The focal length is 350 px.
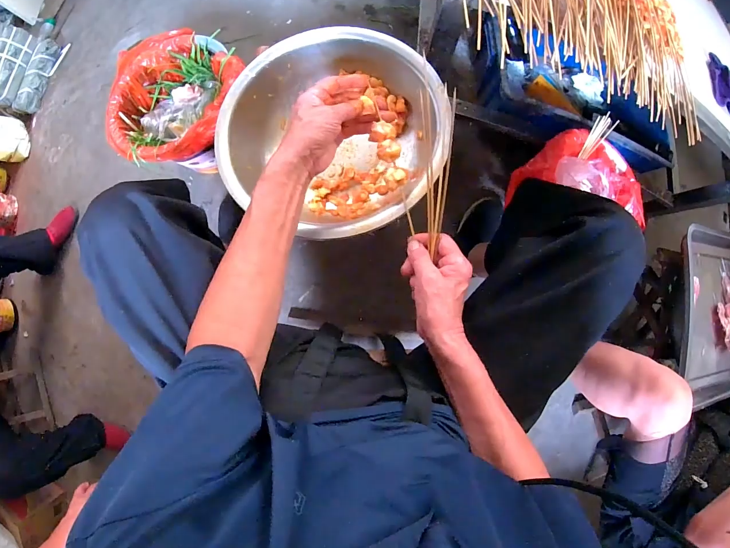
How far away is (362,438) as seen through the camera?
0.926 feet

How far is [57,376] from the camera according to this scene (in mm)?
721

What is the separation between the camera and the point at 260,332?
33.3cm

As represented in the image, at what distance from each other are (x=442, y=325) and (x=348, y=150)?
0.320 meters

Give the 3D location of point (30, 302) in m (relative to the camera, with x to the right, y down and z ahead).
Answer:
(-1.012, 0.055, 0.712)

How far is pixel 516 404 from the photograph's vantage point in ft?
1.333

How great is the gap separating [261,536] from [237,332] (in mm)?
201

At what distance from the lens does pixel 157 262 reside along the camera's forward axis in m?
0.303

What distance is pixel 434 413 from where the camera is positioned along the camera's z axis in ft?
1.104

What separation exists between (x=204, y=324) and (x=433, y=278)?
23.5cm

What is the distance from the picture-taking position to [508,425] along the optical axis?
0.340 metres

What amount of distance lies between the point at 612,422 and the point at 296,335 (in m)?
0.467

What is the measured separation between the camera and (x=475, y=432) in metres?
0.344

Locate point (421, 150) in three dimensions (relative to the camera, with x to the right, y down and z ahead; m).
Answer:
(0.085, -0.179, 0.485)

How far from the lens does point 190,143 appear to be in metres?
0.501

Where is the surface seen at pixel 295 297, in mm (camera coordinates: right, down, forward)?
(-153, 51, 768)
